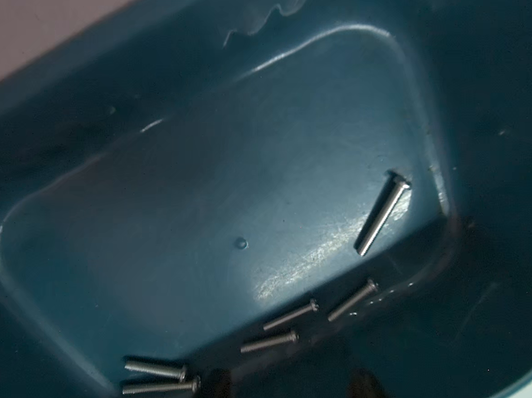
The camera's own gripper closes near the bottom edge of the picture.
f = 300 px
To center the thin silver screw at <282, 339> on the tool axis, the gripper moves 0.3 centimetres to the left and 5.3 centimetres down.
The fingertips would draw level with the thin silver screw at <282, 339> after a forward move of 6.6 centimetres.
